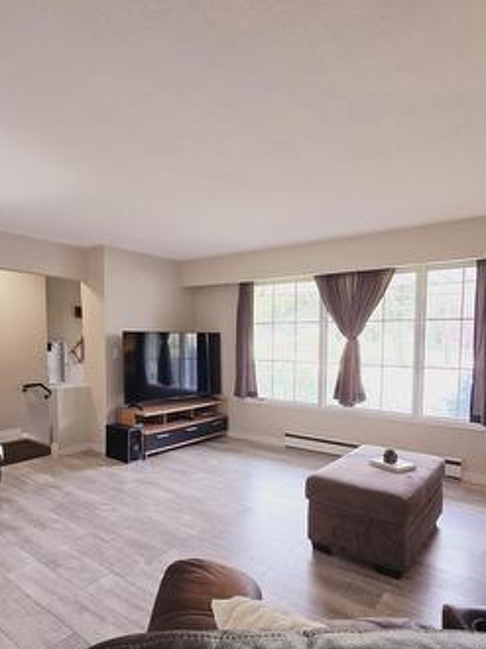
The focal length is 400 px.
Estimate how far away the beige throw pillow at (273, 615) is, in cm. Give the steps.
Edge pixels: (214, 622), (322, 623)
Real size ≈ 24.2 cm
Size in the image = √((322 - 214)² + (623 - 622)²) = 108 px
Depth = focal length × real size / size in the image = 400 × 24.2 / 108 = 89.6 cm
